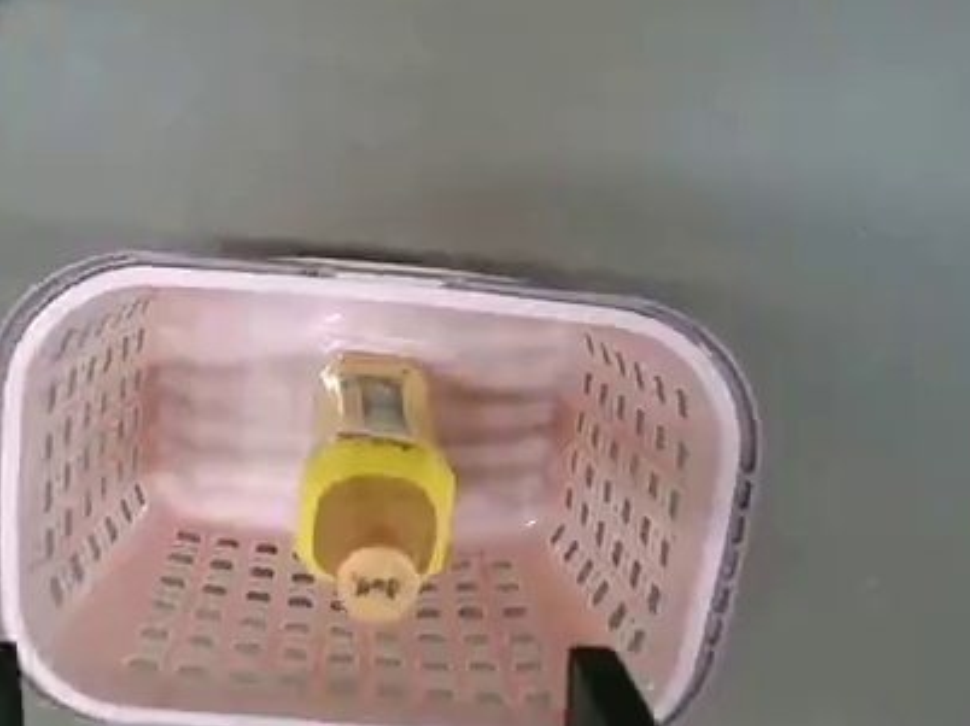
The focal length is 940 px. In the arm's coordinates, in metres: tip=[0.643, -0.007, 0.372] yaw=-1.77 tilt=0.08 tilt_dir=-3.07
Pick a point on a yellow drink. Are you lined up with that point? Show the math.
Yellow drink: pixel (365, 488)
Where the gripper would land: (330, 311)
Error right in the image ≈ 0.015 m
Error up in the image ≈ -0.039 m
Image right, in the arm's axes = (cos(yaw), sin(yaw)) = (cos(-1.77), sin(-1.77)) = (-0.198, -0.980)
Image up, in the arm's axes = (-sin(yaw), cos(yaw)) = (0.980, -0.198)
Move = error right × image right + error up × image up = 0.015 × (-0.198, -0.980) + (-0.039) × (0.980, -0.198) = (-0.041, -0.007) m
New position = tip + move = (0.643, -0.007) + (-0.041, -0.007) = (0.602, -0.014) m
Distance to move = √((-0.041)² + (-0.007)²) = 0.042 m
Lined up (within 0.02 m)? 0.042 ≥ 0.02, so no
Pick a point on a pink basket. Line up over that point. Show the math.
Pink basket: pixel (56, 488)
Where the gripper would land: (330, 311)
Error right in the image ≈ -0.119 m
Error up in the image ≈ -0.059 m
Image right, in the arm's axes = (cos(yaw), sin(yaw)) = (cos(-1.77), sin(-1.77)) = (-0.198, -0.980)
Image up, in the arm's axes = (-sin(yaw), cos(yaw)) = (0.980, -0.198)
Move = error right × image right + error up × image up = -0.119 × (-0.198, -0.980) + (-0.059) × (0.980, -0.198) = (-0.034, 0.128) m
New position = tip + move = (0.643, -0.007) + (-0.034, 0.128) = (0.609, 0.121) m
Distance to move = √((-0.034)² + 0.128²) = 0.132 m
Lined up before the move (within 0.02 m)? 0.132 ≥ 0.02, so no
